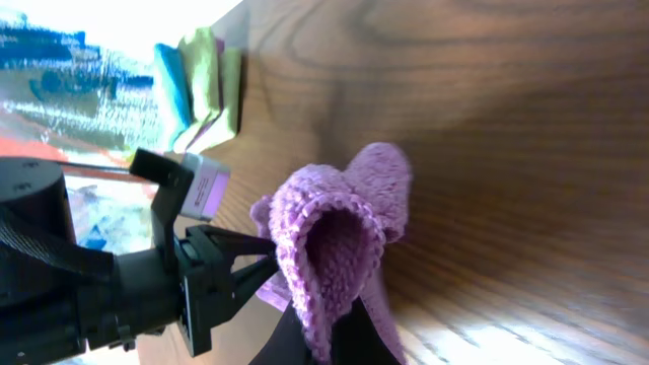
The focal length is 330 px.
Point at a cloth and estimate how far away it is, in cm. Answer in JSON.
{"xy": [169, 80], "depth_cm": 42.1}
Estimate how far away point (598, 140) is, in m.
0.130
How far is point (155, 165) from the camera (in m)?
0.236
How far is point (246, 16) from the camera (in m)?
0.470
